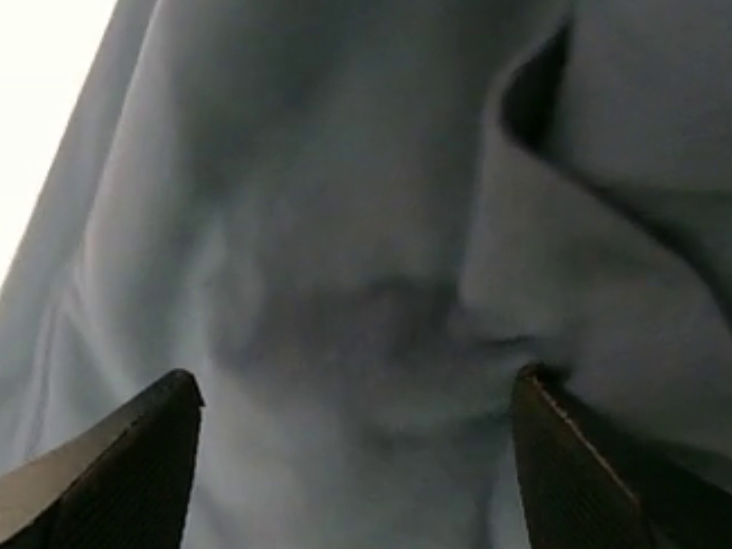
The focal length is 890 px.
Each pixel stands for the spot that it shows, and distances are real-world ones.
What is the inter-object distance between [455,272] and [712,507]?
74mm

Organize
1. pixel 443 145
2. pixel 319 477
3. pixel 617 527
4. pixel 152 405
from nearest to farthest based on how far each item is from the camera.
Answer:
1. pixel 617 527
2. pixel 152 405
3. pixel 443 145
4. pixel 319 477

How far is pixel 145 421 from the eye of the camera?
0.381 ft

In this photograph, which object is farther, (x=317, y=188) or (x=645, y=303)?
(x=317, y=188)

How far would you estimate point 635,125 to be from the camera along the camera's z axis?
0.13 metres

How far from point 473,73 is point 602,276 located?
1.54 inches

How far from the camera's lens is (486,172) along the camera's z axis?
0.468 ft

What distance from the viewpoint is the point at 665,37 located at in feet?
0.41

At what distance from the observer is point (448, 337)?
0.517 ft

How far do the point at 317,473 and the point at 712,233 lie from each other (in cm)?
8.6

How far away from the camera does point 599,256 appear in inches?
5.39

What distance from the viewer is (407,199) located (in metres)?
0.15

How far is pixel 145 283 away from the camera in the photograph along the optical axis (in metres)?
0.18

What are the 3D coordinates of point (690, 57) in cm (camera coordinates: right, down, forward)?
(4.5, -3.1, 12.3)

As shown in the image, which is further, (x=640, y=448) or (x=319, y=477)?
(x=319, y=477)

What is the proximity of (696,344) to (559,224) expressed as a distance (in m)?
0.03

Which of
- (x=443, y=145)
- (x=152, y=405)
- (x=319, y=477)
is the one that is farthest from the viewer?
(x=319, y=477)

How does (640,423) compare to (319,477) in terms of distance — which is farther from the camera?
(319,477)

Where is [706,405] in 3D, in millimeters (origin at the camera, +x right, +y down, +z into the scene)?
(52, 20, 134)

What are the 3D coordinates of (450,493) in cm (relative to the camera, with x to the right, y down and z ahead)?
(1.6, 4.1, 16.6)

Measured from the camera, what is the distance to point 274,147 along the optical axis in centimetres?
16.2

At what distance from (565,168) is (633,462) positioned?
0.176 ft

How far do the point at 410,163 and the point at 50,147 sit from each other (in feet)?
0.41
